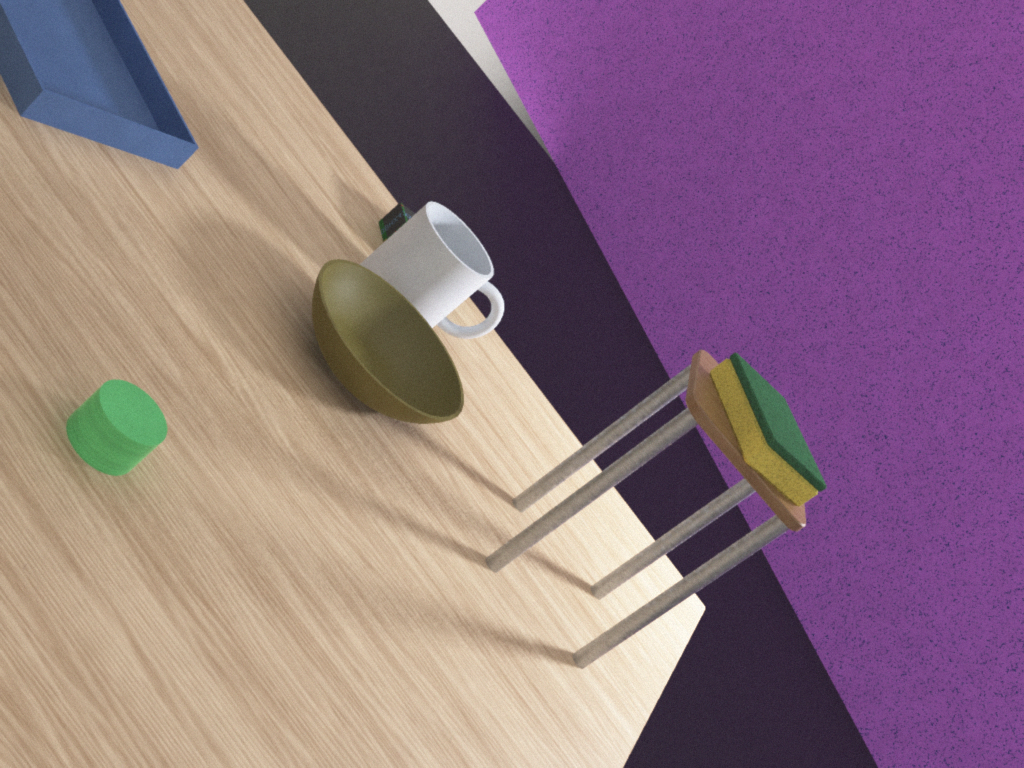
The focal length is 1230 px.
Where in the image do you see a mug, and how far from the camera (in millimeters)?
(438, 268), 929 millimeters

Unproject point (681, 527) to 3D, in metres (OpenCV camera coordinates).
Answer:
(0.126, 0.106, 0.912)

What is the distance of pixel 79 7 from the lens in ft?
2.88

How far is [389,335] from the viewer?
91.0 centimetres

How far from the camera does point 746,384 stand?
80.5 centimetres

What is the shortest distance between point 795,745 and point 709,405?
2.79 m

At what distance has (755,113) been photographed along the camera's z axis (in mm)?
4871

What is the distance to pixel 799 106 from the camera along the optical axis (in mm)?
4751

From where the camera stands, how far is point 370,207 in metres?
1.09

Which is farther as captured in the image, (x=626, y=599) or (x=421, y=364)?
(x=626, y=599)

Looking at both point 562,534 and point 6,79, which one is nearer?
point 6,79

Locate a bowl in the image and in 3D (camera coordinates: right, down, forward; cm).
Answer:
(383,346), at (-9.5, -2.8, 90.5)

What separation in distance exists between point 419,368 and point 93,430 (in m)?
0.35

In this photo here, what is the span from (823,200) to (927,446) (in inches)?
41.71

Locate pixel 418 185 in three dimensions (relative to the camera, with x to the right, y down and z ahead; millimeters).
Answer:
(-290, -615, 3805)

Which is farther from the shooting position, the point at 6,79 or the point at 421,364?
the point at 421,364

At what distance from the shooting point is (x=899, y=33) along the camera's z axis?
15.029ft

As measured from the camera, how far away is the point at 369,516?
0.76 meters

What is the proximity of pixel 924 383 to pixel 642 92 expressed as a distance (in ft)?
6.31
